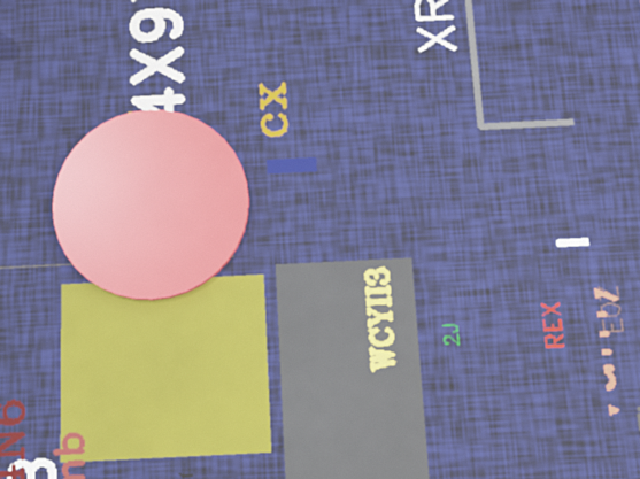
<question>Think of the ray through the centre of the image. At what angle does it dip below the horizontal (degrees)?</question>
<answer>77 degrees</answer>
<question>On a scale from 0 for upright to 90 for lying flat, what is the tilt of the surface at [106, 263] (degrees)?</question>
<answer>90 degrees</answer>
